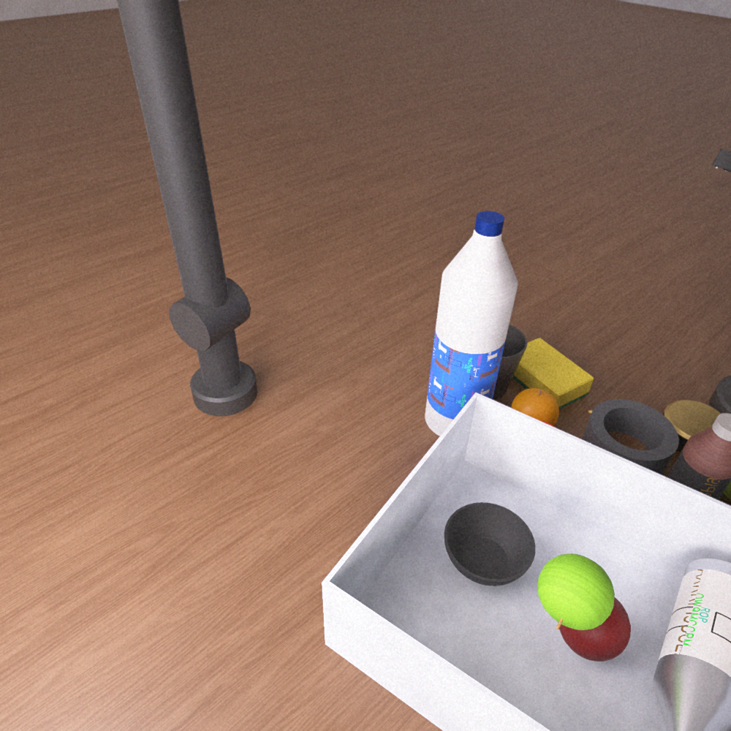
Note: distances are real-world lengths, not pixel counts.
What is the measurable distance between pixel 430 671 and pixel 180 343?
2.153 feet

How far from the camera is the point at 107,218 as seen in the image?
4.196 feet

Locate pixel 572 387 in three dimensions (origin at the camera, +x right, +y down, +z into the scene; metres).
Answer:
(0.297, 0.032, 0.837)

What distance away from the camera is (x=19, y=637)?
1.928 feet

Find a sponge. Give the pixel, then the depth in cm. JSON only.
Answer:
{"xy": [552, 373], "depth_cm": 85.9}

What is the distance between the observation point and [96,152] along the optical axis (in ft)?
5.13

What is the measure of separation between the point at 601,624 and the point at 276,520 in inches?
14.37

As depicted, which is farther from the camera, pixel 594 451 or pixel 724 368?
pixel 724 368

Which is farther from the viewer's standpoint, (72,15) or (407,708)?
(72,15)

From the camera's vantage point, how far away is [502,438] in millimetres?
710

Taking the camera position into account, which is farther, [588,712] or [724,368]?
[724,368]

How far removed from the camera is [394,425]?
2.697ft

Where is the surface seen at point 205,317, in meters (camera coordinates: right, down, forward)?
(-0.197, -0.059, 0.718)

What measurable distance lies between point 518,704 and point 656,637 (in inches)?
6.58

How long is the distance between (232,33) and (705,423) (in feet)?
8.93

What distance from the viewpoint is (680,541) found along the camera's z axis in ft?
2.09

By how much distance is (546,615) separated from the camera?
0.61 meters

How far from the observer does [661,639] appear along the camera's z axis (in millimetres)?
596
